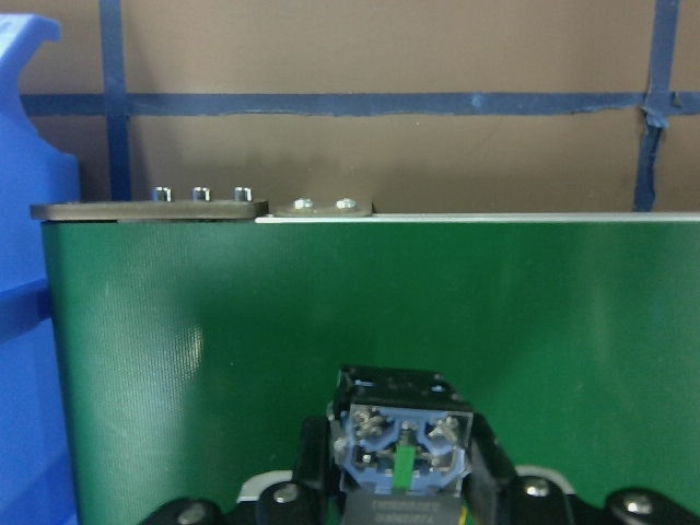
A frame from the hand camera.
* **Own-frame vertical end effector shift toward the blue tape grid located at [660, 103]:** Up.
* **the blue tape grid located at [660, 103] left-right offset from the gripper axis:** 13 cm to the right.
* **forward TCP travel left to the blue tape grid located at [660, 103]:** 8 cm.
